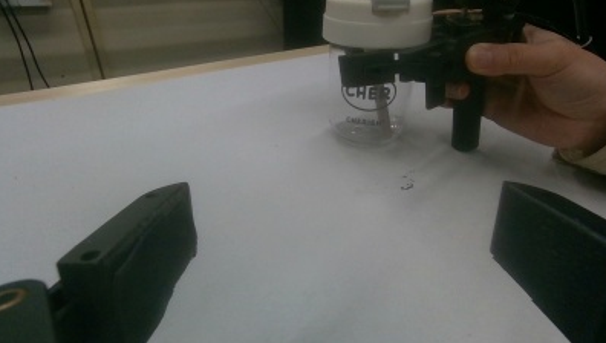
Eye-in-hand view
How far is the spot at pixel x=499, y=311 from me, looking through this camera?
Around 168 mm
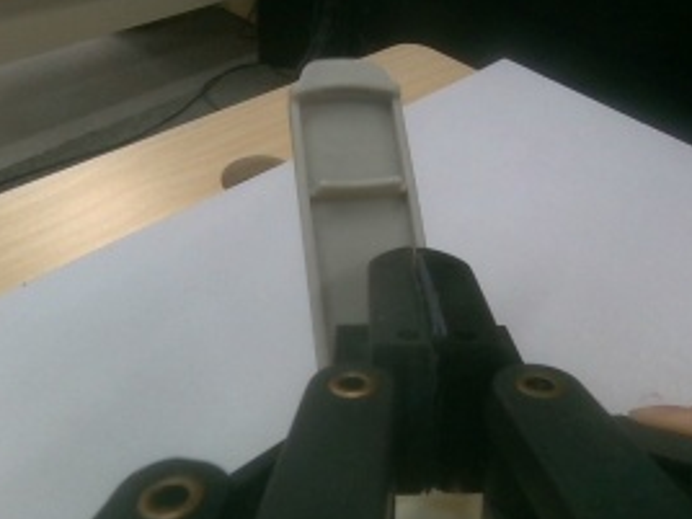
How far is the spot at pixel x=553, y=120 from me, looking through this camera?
Around 408 mm
